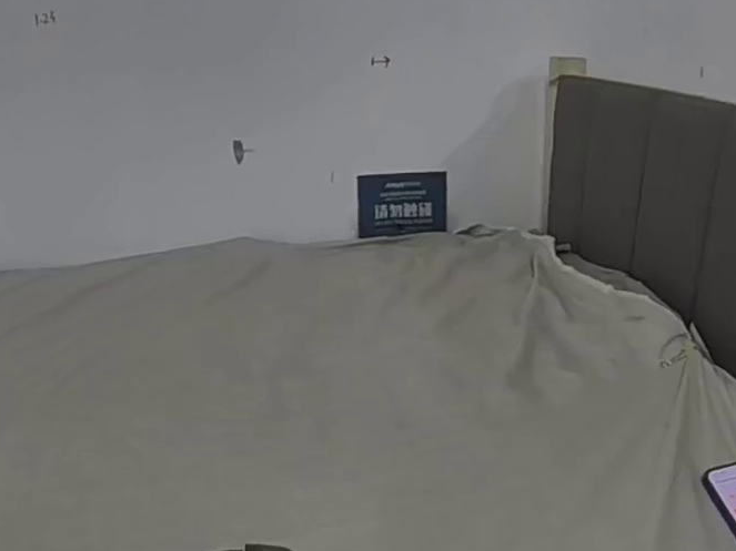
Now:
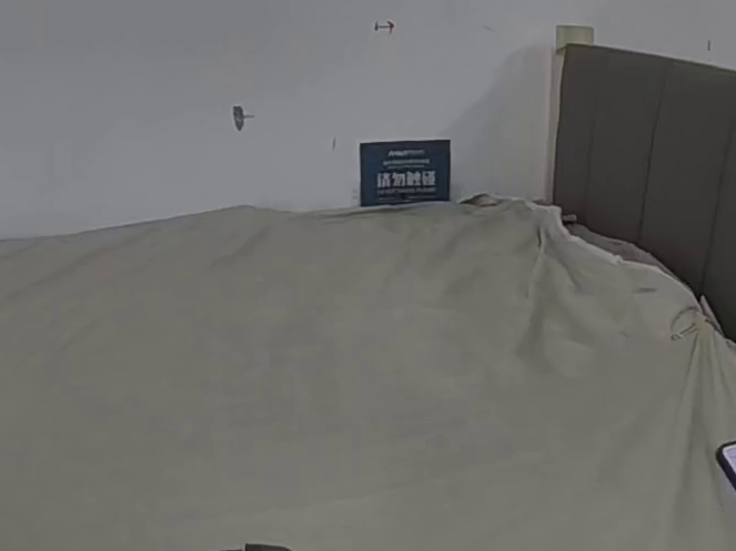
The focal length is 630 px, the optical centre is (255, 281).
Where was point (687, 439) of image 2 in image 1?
[674, 463]
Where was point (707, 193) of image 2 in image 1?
[695, 221]
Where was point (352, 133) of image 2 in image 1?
[349, 166]
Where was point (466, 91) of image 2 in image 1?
[462, 123]
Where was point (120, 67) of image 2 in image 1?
[122, 101]
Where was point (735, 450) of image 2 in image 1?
[721, 474]
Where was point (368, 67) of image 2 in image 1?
[364, 100]
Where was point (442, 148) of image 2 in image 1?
[439, 179]
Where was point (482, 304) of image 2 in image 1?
[475, 334]
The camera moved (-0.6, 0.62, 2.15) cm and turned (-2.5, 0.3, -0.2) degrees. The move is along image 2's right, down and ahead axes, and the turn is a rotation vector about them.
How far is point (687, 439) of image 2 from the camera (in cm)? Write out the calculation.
Match in image 1: (674, 463)
Lens distortion: too large to triangulate
Depth ≈ 46.0 cm
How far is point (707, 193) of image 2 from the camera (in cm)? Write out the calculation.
Match in image 1: (695, 221)
Lens distortion: too large to triangulate
Depth ≈ 62.0 cm
